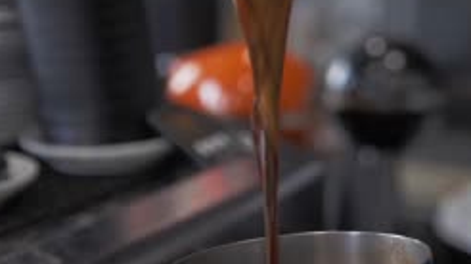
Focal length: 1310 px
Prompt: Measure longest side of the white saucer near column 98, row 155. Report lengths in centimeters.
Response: 12.5 cm

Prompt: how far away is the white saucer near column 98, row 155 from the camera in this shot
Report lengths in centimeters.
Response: 111.2 cm

